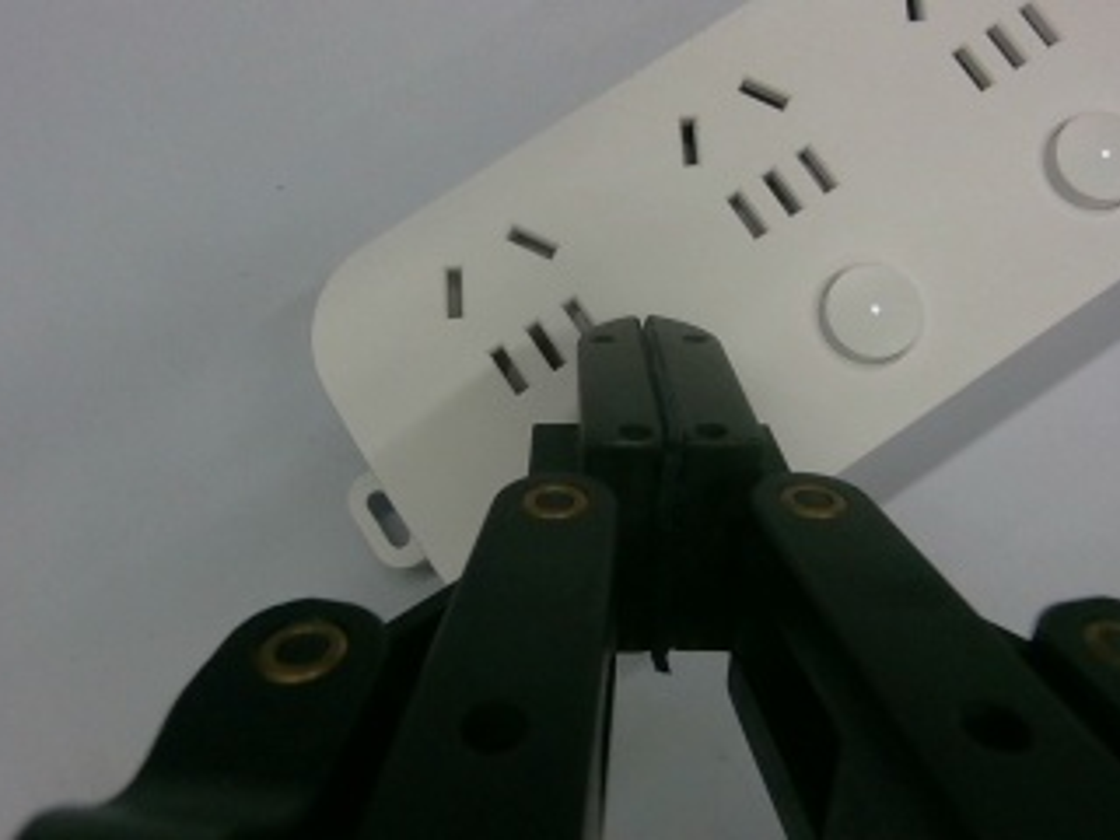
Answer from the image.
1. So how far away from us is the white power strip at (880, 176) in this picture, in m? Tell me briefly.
I'd say 0.114 meters.
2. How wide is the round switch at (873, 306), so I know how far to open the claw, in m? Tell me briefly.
Looks like 0.014 meters.
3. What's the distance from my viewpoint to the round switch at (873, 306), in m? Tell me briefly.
0.111 meters, roughly.
